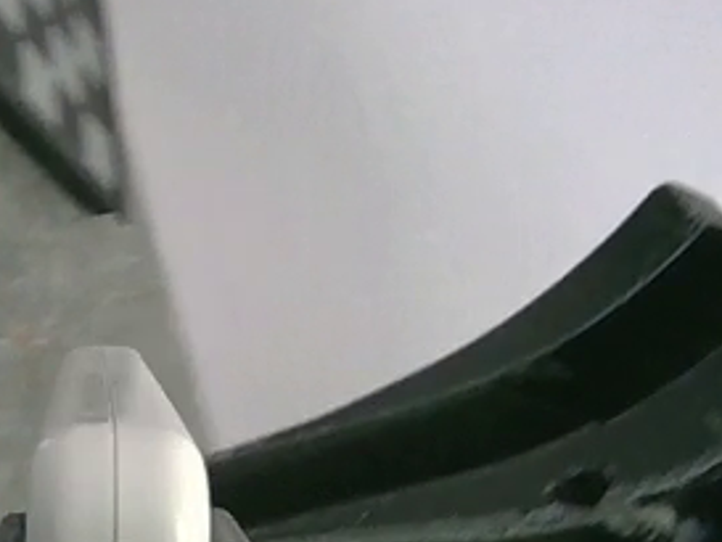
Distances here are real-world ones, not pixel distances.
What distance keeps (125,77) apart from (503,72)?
25.5 centimetres

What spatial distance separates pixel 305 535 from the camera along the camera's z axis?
201mm

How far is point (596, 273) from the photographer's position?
0.230 metres

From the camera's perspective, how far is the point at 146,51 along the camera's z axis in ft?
2.650

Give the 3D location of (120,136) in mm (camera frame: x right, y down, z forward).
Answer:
(-147, -82, 691)

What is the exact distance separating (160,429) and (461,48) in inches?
27.78

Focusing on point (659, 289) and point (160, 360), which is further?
point (160, 360)

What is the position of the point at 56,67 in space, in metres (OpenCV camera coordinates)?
(-0.165, -0.111, 0.614)

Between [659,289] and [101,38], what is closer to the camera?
[659,289]

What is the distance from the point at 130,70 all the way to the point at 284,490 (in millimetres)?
635

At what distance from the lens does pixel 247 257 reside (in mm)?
803

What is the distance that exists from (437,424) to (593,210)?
0.575 metres

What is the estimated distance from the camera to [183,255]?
80.6 cm

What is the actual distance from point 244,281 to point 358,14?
192 mm

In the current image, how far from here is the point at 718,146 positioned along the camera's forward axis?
0.770m

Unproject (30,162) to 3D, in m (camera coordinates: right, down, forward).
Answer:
(-0.175, -0.058, 0.592)

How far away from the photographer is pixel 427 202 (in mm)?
791

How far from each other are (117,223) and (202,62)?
154 mm

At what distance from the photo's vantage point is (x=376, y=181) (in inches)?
31.25

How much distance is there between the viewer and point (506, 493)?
198 millimetres
